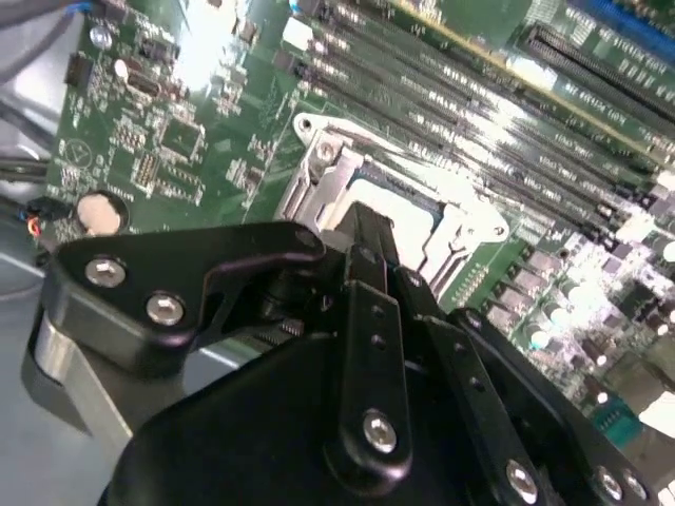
Determine whether pixel (405, 285) is positioned at a distance of less than 30 cm from the camera.
(A) Yes (B) No
(A) Yes
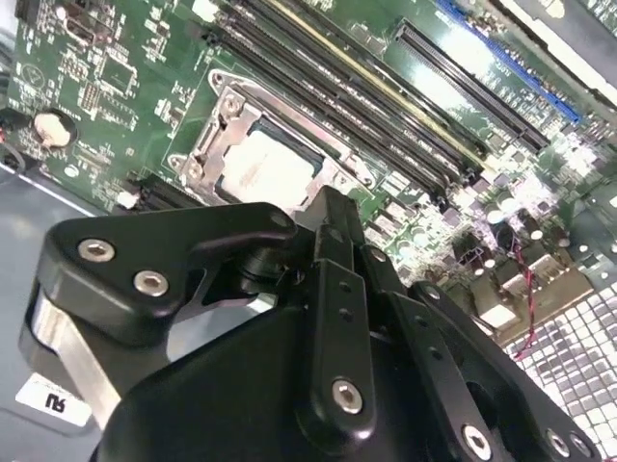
Determine whether pixel (159, 275) is positioned at a distance of less than 10 cm from the camera.
(A) No (B) Yes
(B) Yes
